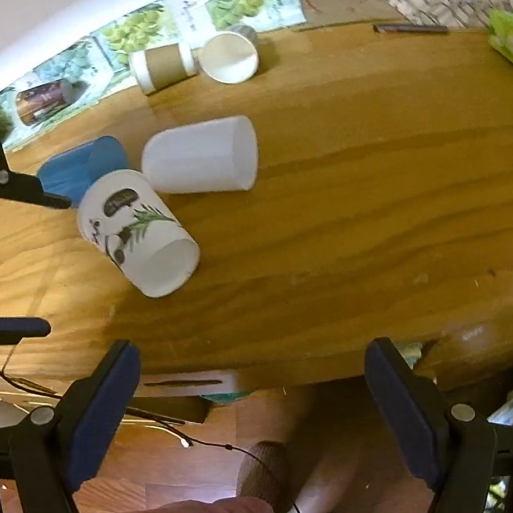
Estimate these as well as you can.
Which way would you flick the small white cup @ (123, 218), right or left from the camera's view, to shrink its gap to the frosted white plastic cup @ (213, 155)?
right
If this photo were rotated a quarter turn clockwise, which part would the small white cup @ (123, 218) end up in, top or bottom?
top
